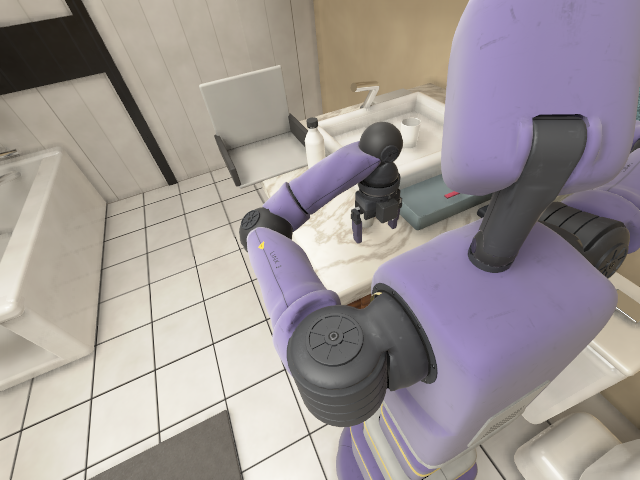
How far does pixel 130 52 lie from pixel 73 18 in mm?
304

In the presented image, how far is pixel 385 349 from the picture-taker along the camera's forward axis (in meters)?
0.263

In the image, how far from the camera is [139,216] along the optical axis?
239.2cm

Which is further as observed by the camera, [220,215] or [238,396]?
[220,215]

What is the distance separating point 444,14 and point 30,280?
2191mm

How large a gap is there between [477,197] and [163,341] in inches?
65.15

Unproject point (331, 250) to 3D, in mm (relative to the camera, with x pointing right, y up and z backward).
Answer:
(30, -28, -786)

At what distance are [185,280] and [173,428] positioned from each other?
841 millimetres

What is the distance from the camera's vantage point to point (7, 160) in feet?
6.776

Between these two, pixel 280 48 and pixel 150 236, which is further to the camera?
pixel 280 48

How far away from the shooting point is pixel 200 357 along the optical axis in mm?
1535

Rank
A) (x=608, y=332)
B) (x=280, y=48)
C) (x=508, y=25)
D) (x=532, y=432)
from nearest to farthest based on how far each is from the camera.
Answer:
(x=508, y=25), (x=608, y=332), (x=532, y=432), (x=280, y=48)

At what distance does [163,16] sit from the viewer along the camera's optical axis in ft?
6.391

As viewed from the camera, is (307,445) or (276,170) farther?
(307,445)

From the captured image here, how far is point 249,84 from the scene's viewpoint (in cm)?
106.0

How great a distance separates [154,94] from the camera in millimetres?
2198

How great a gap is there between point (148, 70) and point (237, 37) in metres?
0.678

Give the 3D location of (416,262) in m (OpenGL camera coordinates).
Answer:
(0.094, -0.022, -0.291)

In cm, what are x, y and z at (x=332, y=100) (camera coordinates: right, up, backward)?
(10.8, 120.8, -257.2)

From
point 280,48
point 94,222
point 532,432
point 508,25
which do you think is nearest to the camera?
point 508,25

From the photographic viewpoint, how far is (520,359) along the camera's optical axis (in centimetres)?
23.2

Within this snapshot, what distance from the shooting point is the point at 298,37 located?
236.2cm

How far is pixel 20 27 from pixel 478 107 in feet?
8.594
